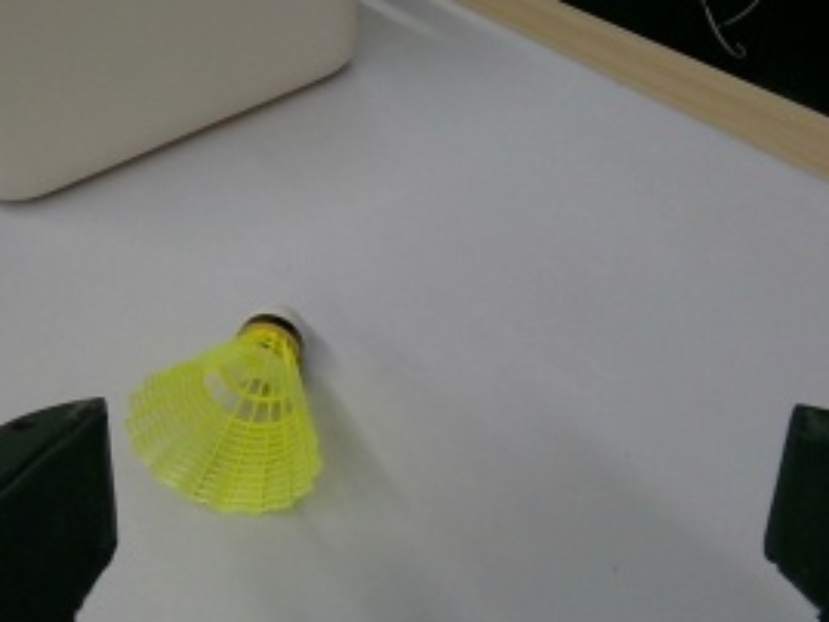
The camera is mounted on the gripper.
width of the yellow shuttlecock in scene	6 cm
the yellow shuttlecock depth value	25 cm
